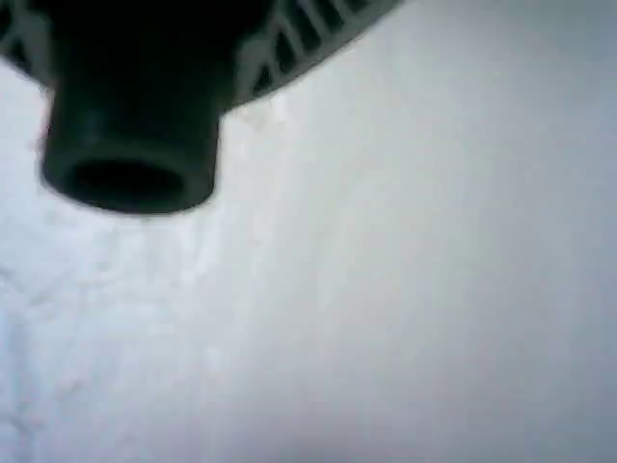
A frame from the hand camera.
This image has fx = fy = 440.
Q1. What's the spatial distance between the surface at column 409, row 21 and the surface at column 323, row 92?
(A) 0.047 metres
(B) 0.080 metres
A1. (A)

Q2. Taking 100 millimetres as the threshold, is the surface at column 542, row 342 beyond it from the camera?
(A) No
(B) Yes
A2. (B)

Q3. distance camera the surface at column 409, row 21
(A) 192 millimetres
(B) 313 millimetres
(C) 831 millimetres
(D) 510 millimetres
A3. (A)

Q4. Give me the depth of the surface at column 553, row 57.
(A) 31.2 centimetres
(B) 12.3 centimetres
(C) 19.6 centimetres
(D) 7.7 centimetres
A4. (C)

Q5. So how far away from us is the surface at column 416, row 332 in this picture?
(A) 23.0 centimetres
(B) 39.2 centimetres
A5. (A)

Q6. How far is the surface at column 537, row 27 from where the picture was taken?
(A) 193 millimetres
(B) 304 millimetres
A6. (A)

